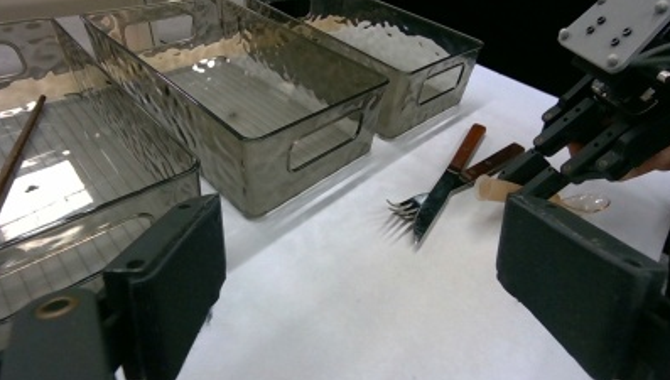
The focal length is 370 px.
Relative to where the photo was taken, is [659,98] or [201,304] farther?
[659,98]

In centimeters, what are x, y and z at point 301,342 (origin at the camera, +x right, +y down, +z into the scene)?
(-2.0, 9.0, 21.7)

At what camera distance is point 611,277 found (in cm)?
6.6

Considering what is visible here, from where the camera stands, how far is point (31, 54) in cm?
32.9

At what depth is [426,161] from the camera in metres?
0.365

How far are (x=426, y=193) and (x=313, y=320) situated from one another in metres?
0.157

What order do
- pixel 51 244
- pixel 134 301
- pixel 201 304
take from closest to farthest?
1. pixel 134 301
2. pixel 201 304
3. pixel 51 244

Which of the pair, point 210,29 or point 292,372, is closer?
point 292,372

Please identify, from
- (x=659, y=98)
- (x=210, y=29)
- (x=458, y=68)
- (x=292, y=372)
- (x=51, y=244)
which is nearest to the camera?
(x=51, y=244)

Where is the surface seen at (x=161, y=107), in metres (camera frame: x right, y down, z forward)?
(-0.144, -0.069, 0.302)

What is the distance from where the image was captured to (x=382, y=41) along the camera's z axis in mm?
512

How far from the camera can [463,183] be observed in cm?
33.9

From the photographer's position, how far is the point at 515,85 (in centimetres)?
52.7

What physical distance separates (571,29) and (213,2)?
36.8 centimetres

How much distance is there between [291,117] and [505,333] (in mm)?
277

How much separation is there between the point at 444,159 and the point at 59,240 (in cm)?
31.8

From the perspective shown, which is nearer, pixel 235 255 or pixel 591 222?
pixel 235 255

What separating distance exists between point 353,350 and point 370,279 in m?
0.052

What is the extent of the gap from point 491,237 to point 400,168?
103 millimetres

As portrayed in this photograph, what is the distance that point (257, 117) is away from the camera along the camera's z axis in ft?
1.249

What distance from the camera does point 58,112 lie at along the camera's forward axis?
0.348 meters

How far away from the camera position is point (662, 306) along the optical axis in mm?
63

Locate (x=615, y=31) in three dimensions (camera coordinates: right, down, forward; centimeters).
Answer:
(17.3, -9.8, 22.4)
